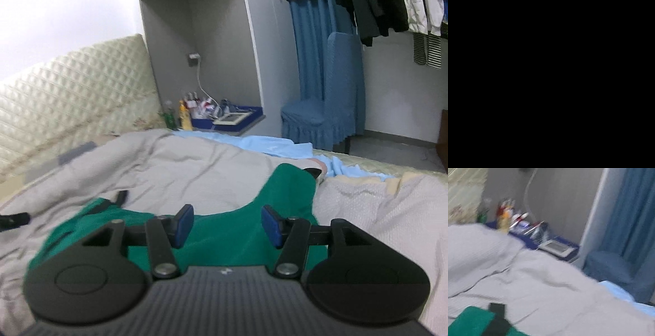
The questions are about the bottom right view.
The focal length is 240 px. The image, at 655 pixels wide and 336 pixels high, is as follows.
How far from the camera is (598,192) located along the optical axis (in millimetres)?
1321

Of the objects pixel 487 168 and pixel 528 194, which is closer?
pixel 487 168

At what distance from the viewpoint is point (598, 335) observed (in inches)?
19.25

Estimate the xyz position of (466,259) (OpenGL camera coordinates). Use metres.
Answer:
(-0.185, -0.013, -0.497)

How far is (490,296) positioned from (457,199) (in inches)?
22.78

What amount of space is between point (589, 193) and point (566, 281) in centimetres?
84.6

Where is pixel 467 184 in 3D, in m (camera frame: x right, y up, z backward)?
(-0.336, 0.295, -0.929)

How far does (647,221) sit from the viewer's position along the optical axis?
6.571 feet

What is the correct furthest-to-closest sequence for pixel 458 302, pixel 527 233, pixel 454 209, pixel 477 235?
1. pixel 527 233
2. pixel 454 209
3. pixel 477 235
4. pixel 458 302

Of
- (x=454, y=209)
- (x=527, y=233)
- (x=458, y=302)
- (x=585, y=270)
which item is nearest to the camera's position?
(x=458, y=302)

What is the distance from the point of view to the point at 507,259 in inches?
24.41

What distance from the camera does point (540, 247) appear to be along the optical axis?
1123 millimetres

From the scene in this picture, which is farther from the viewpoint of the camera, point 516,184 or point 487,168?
point 516,184

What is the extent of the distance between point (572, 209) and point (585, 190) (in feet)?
0.455

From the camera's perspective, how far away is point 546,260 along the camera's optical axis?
0.663 metres

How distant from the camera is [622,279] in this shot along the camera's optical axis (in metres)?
1.492

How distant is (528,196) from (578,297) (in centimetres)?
98.4

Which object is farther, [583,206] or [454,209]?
[583,206]

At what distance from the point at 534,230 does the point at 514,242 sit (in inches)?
24.57

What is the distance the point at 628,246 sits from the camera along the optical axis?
6.938 feet

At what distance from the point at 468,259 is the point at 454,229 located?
0.109 metres

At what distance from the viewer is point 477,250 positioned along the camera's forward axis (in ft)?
1.767

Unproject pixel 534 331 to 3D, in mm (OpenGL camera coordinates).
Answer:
(-32, -153, -442)
